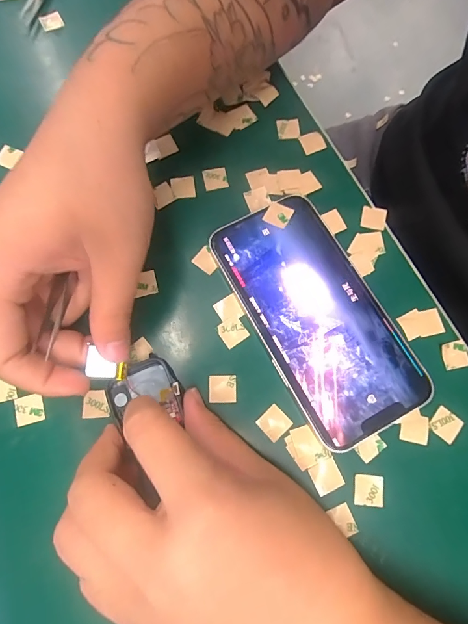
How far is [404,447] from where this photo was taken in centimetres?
20.7

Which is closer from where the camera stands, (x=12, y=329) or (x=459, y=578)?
(x=12, y=329)

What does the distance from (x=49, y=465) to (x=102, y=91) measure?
18.8 cm

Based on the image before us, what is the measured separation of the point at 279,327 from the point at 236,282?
37 mm

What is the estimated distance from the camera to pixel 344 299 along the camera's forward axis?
22.0 cm

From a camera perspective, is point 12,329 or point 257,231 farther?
point 257,231

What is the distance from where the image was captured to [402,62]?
1.267 m

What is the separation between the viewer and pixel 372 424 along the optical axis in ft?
0.658

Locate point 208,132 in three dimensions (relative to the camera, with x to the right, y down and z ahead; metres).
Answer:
(-0.018, -0.123, 0.260)

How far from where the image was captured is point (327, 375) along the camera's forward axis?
0.681 ft

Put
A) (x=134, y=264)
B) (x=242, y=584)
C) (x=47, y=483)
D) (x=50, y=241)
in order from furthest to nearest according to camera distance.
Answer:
(x=47, y=483) → (x=134, y=264) → (x=50, y=241) → (x=242, y=584)

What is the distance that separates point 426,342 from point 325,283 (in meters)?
0.069

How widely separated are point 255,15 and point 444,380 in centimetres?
23.8

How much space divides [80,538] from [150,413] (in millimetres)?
52

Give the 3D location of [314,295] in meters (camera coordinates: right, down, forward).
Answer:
(0.047, -0.010, 0.221)

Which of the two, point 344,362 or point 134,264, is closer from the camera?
point 134,264

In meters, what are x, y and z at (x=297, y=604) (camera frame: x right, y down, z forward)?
(0.023, 0.104, 0.133)

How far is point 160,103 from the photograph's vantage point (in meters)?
0.190

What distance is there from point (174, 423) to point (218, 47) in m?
0.200

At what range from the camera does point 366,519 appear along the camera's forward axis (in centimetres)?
19.7

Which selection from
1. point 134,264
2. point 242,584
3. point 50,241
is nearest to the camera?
point 242,584

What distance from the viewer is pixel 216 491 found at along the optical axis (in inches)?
5.18

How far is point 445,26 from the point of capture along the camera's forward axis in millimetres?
1223
